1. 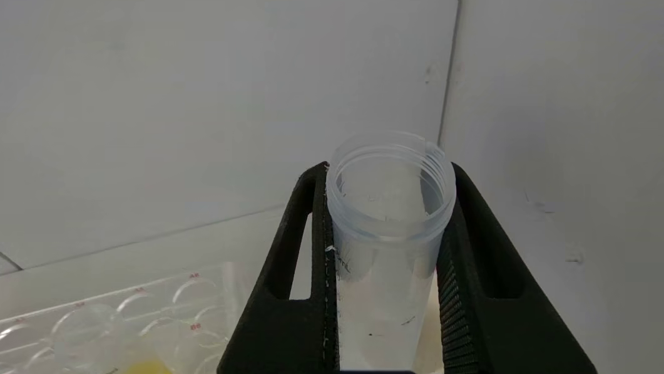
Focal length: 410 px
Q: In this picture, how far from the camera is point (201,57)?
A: Around 27.5 centimetres.
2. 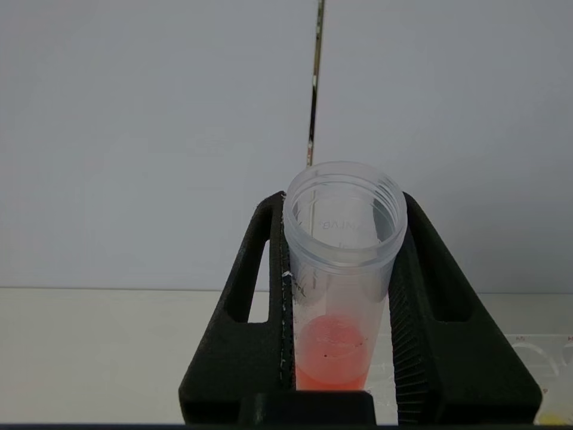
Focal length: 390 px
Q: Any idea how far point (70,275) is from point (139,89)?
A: Around 19.8 centimetres.
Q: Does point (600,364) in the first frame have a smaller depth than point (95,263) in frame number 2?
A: Yes.
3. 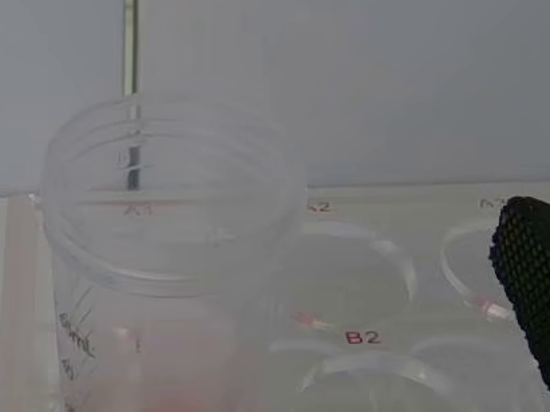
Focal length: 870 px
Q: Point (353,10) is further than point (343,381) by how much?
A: Around 5.3 centimetres.
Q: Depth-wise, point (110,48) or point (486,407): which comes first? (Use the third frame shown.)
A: Point (486,407).
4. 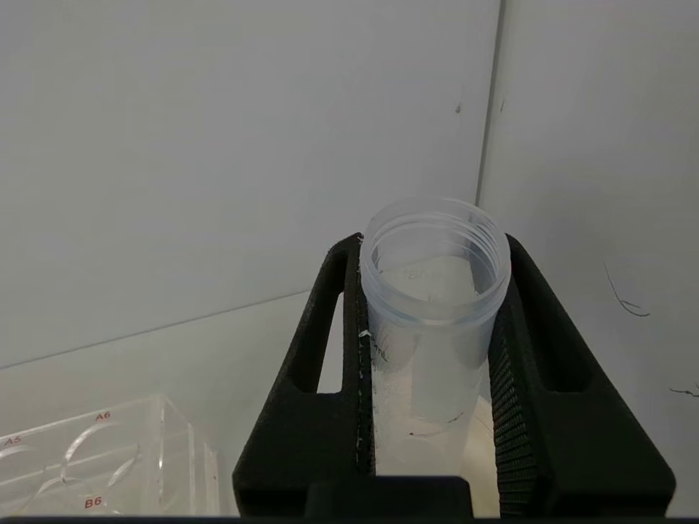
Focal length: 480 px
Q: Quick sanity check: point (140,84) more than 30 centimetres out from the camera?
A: No.
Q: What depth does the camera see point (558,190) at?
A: Around 21.8 centimetres.
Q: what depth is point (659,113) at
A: Around 15.0 centimetres.
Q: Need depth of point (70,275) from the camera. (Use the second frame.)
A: Around 35.7 centimetres.
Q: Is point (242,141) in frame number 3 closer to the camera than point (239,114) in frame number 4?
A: No.
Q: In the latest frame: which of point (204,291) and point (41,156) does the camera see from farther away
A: Point (204,291).
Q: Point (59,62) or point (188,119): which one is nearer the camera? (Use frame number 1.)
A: Point (59,62).
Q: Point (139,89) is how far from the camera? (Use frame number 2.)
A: Around 25.3 centimetres.
